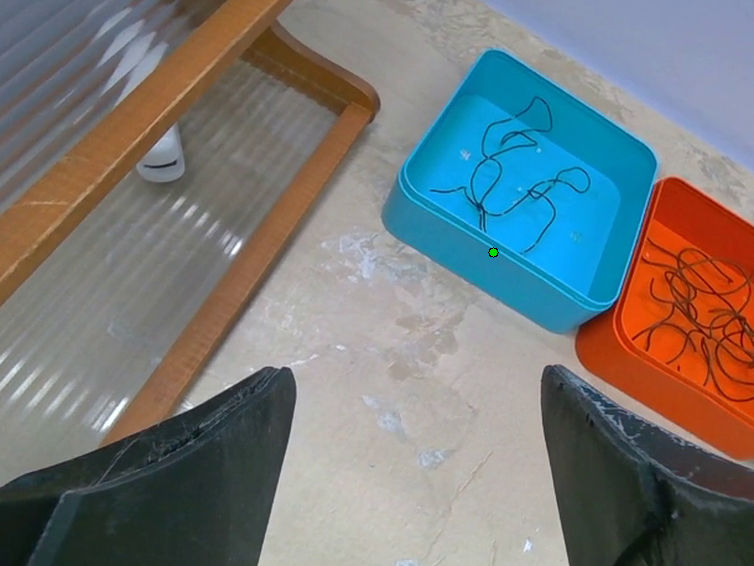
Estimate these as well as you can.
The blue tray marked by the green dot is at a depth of 379 mm.
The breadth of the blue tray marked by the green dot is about 201 mm.
